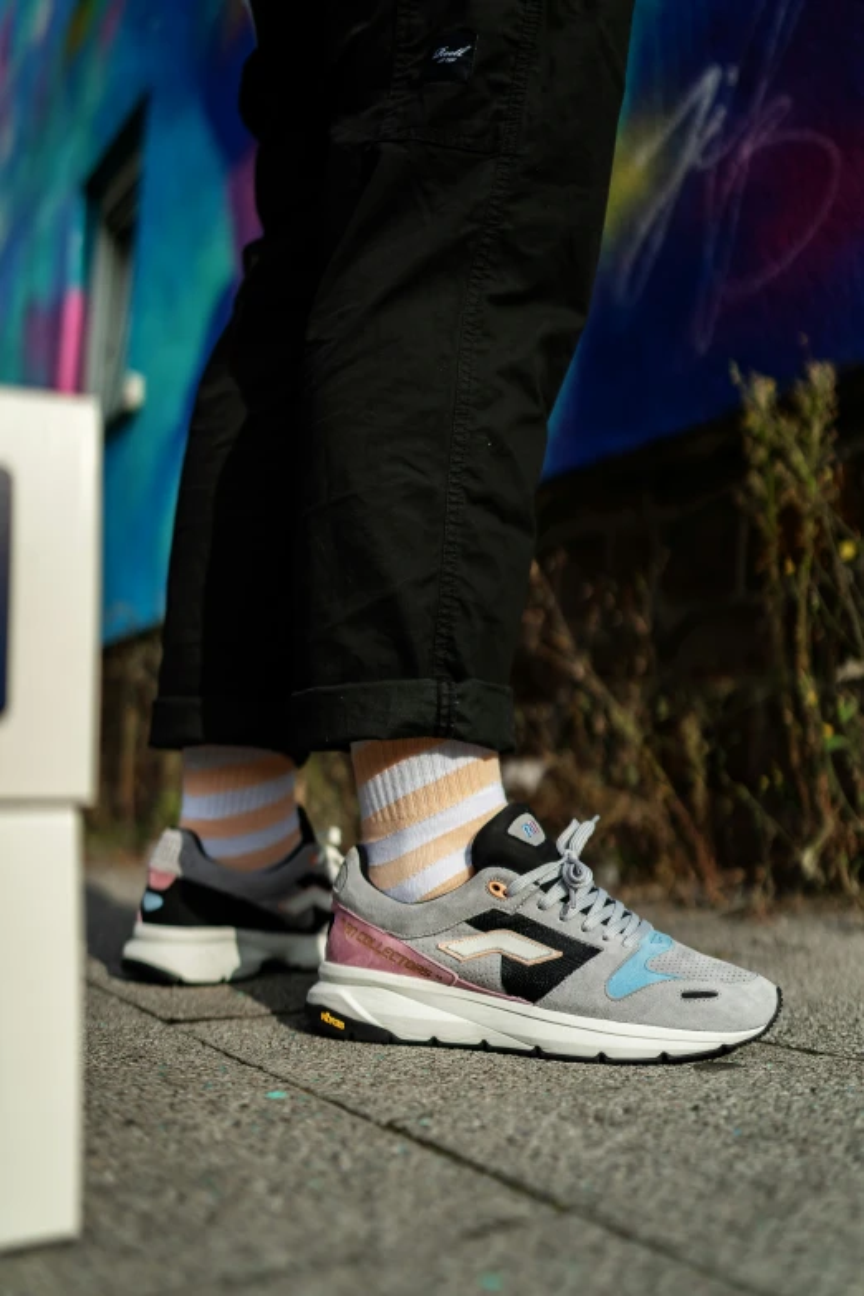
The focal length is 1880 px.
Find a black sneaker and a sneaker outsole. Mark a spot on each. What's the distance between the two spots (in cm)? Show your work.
Black sneaker: at (227, 917), depth ≈ 136.8 cm
Sneaker outsole: at (601, 1058), depth ≈ 111.6 cm
Gap across the image ≈ 25.4 cm
Depth gap = 136.8 - 111.6 = 25.2 cm
Straight-line distance = √(gap across the image² + depth gap²) = √(25.4² + 25.2²) = 35.8 cm
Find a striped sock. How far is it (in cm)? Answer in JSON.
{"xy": [424, 811], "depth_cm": 116.6}
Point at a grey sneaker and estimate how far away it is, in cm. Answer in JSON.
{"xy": [527, 962], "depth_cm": 114.5}
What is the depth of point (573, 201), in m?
1.183
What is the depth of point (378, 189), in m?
1.161
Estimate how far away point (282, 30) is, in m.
1.386
